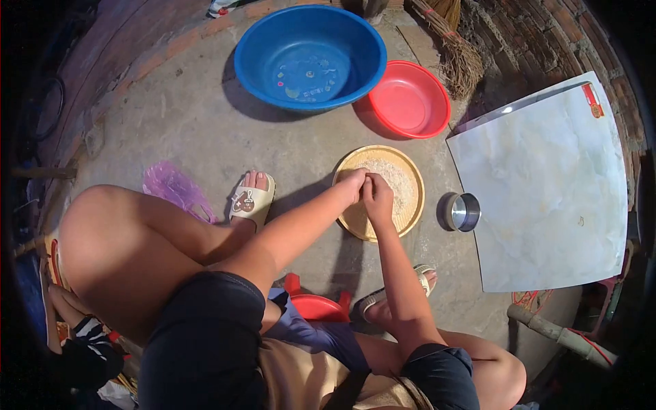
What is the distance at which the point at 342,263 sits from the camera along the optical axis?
1.910ft

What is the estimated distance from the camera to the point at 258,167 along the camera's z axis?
22.11 inches

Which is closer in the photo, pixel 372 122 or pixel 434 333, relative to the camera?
pixel 434 333

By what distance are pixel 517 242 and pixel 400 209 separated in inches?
16.80

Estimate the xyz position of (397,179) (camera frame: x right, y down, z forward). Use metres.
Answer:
(0.182, -0.067, 0.569)

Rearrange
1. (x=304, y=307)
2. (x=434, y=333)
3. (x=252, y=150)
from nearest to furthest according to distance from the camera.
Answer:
(x=434, y=333) → (x=304, y=307) → (x=252, y=150)

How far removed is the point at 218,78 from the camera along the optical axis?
53.2 centimetres

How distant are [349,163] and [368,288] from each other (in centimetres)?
36.7

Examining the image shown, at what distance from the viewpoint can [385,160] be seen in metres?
0.587

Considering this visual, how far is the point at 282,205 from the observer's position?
570 mm

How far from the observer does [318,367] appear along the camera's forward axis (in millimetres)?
182

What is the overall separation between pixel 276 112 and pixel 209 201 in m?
0.329

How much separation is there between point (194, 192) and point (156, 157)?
23.9 centimetres

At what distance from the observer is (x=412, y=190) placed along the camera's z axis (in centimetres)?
58.9

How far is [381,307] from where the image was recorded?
509 mm

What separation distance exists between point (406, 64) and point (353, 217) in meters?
0.497

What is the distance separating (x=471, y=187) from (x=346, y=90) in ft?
1.641

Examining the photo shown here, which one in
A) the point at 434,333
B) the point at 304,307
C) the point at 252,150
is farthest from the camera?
the point at 252,150

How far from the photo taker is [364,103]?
0.589 meters

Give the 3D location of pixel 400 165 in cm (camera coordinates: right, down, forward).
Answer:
(20.2, -11.4, 59.7)

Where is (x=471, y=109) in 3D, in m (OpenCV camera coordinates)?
(0.515, -0.349, 0.596)

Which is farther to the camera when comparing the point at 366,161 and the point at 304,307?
the point at 366,161
